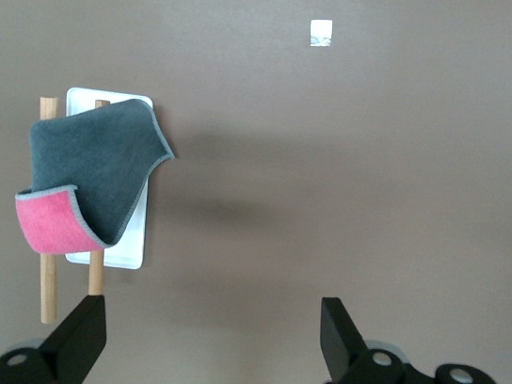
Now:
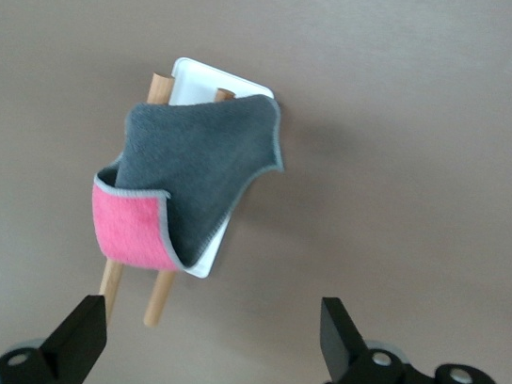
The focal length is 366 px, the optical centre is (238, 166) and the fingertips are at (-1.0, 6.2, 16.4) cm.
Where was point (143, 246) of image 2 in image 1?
[65, 232]
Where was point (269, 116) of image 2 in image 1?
[144, 113]
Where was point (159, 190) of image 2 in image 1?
[67, 185]
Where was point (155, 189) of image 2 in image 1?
[64, 185]
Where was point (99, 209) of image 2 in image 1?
[23, 216]
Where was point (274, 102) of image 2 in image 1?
[146, 102]
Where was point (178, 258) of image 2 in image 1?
[99, 238]
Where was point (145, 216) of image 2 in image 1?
[59, 207]
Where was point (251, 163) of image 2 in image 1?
[144, 155]
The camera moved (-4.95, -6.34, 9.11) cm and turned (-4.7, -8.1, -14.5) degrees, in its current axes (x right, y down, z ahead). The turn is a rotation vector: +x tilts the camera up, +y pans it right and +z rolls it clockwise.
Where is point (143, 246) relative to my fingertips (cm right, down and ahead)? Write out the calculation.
In image 1: (65, 232)
Lens distortion: small
Without the rotation = (65, 232) rotated by (4.7, 8.1, 14.5) degrees = (119, 163)
Shift in y = 163 − 246 = -83 px
Pixels from centre = 163 − 166 = -3 px
Depth = (focal length × move down − pixels from centre × move ahead) ÷ shift = (366 × (-6.34) − (-3) × 9.11) ÷ (-83) = (-2320.44 − (-27.33)) ÷ (-83) = -2293.11 ÷ (-83) = 27.6 cm
Right of the camera = (x − centre x) × depth ÷ focal length = (143 − 238) × 27.6 ÷ 366 = -7.2 cm
Down from the camera = (y − centre y) × depth ÷ focal length = (246 − 166) × 27.6 ÷ 366 = 6.0 cm
Offset = (right, down, depth) − fingertips = (-7.2, 6.0, 27.6) − (-1.0, 6.2, 16.4) = (-6.2, -0.2, 11.2) cm
Would closing now pinch that exact spot? no
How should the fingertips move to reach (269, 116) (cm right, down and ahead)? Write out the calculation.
In image 1: (144, 113)
Lens distortion: small
Without the rotation = (144, 113) rotated by (4.7, 8.1, 14.5) degrees = (216, 68)
Shift in x = 216 − 269 = -53 px
Pixels from centre = 216 − 238 = -22 px
Depth = (focal length × move right − pixels from centre × move ahead) ÷ shift = (366 × (-4.95) − (-22) × 9.11) ÷ (-53) = (-1811.7 − (-200.42)) ÷ (-53) = -1611.28 ÷ (-53) = 30.4 cm
Right of the camera = (x − centre x) × depth ÷ focal length = (269 − 238) × 30.4 ÷ 366 = 2.6 cm
Down from the camera = (y − centre y) × depth ÷ focal length = (116 − 166) × 30.4 ÷ 366 = -4.2 cm
Offset = (right, down, depth) − fingertips = (2.6, -4.2, 30.4) − (-1.0, 6.2, 16.4) = (3.6, -10.4, 14.0) cm
Would closing now pinch that exact spot? no
